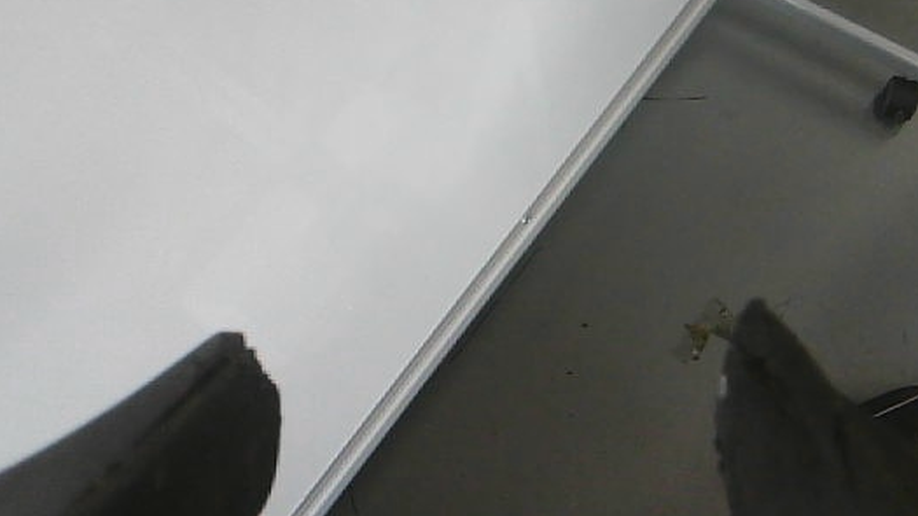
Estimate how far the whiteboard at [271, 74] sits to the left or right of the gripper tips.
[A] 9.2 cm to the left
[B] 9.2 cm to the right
A
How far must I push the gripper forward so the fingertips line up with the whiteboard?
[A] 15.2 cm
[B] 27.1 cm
B
